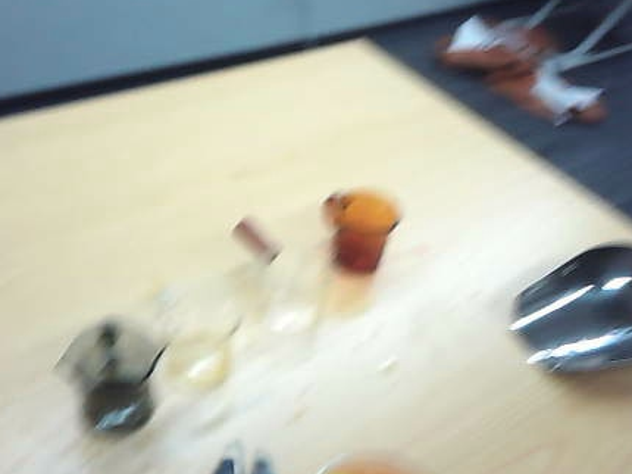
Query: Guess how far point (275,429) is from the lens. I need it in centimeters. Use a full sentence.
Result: From the viewpoint of this photo, point (275,429) is 49.6 cm away.
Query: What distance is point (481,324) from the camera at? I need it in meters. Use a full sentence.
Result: Point (481,324) is at a depth of 0.606 m.
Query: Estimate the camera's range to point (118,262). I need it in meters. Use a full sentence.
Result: From the lens, point (118,262) is about 0.589 m away.
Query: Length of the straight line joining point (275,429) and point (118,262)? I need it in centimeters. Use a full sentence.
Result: distance from point (275,429) to point (118,262) is roughly 20.9 cm
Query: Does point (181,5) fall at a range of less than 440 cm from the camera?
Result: Yep.
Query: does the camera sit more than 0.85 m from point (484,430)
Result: Nope.
